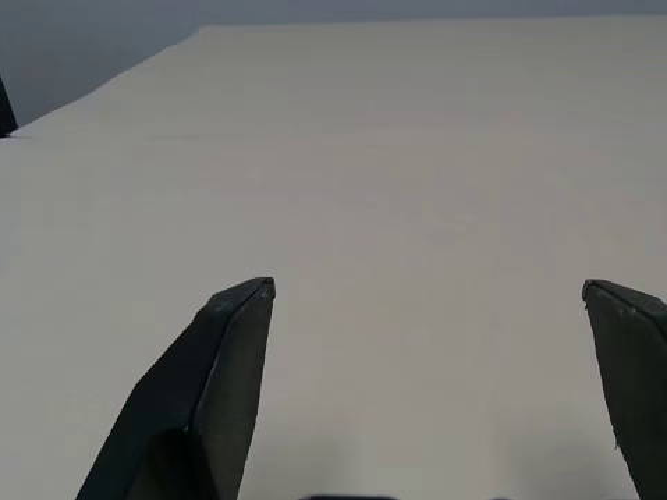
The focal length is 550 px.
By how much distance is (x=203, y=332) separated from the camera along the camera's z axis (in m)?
0.093

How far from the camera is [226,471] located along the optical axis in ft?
0.279

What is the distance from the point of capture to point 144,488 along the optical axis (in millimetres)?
70

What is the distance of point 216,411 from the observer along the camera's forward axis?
0.084 meters

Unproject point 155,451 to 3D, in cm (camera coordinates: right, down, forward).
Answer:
(-2.3, 2.6, 7.3)

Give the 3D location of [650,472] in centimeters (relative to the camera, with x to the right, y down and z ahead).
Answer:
(5.0, 3.5, 8.3)

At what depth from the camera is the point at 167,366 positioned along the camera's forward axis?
8.6 cm

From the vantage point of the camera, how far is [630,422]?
9.2 cm

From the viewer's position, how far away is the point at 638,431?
8.8 centimetres

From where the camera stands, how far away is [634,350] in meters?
0.093

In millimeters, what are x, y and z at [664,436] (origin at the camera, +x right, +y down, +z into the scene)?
(50, 29, 80)

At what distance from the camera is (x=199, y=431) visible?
0.077m
